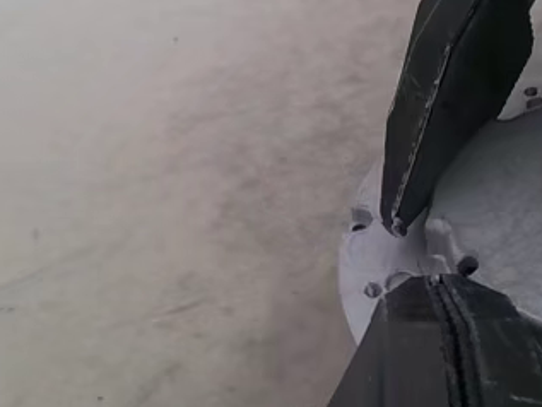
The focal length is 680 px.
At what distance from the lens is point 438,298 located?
0.306 ft

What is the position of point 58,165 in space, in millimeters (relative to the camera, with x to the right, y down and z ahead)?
(-62, -11, 210)

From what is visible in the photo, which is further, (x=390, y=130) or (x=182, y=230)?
(x=182, y=230)

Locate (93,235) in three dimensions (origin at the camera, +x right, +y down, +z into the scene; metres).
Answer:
(-0.045, 0.009, 0.183)

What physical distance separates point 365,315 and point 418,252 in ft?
0.05

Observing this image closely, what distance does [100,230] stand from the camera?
0.18m

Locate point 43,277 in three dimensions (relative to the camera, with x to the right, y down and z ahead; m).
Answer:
(-0.056, 0.019, 0.175)

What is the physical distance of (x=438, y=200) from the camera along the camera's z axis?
116 mm

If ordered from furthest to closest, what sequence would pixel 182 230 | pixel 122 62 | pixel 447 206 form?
pixel 122 62, pixel 182 230, pixel 447 206

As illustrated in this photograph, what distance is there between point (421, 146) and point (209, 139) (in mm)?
95

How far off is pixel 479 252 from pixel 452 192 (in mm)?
16

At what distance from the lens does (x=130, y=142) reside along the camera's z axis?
21.0 centimetres

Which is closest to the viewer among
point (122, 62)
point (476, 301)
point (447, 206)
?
point (476, 301)

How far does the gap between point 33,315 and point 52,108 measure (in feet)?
0.30

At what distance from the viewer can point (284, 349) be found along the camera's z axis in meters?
0.14

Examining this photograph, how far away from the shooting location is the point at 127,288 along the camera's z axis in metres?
0.17

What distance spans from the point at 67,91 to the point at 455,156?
15.9 cm

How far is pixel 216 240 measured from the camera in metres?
0.17

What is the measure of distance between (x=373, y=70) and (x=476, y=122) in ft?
0.28

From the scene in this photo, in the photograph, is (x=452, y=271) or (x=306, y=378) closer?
(x=452, y=271)

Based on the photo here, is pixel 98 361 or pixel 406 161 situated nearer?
pixel 406 161

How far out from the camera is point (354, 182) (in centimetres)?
17.2

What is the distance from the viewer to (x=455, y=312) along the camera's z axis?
0.289 ft
